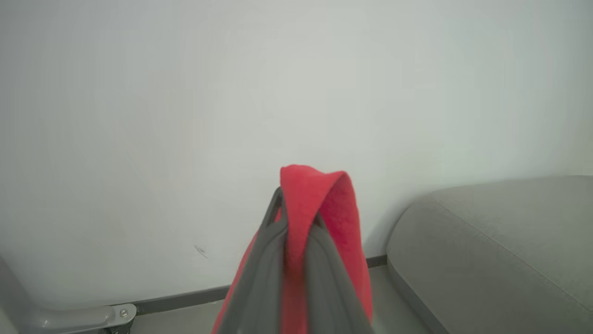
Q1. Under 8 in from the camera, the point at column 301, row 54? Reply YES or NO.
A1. NO

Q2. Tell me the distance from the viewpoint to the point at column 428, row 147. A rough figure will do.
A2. The depth is 23 in.

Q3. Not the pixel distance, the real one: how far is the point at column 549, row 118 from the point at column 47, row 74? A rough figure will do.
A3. 48 in or so.

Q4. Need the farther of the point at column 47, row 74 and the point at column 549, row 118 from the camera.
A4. Farther: the point at column 549, row 118

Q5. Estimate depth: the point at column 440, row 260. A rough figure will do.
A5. That's 19 in.

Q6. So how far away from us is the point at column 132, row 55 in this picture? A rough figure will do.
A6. 13 in, roughly.

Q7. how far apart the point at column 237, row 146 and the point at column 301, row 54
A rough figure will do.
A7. That's roughly 8 in.

